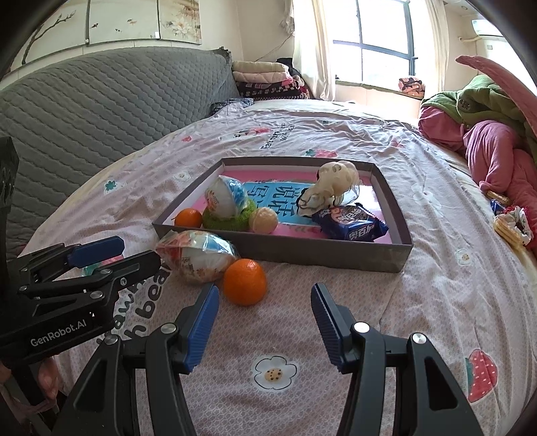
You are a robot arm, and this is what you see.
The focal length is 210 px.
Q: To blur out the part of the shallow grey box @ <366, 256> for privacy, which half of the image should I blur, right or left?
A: right
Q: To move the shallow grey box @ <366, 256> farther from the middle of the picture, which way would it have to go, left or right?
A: right
